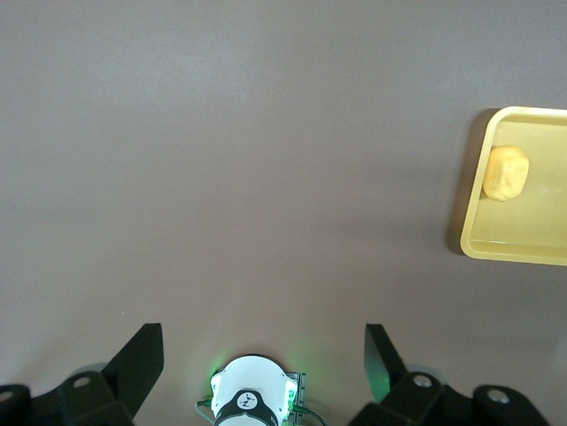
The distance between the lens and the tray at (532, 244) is 0.619 m.
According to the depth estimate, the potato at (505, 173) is 0.546 m from the camera.
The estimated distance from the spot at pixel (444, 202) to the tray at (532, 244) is 0.183 m.
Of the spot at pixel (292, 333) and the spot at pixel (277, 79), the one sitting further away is the spot at pixel (292, 333).
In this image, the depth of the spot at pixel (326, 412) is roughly 0.754 m.
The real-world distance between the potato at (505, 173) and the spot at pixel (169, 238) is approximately 0.600 m.
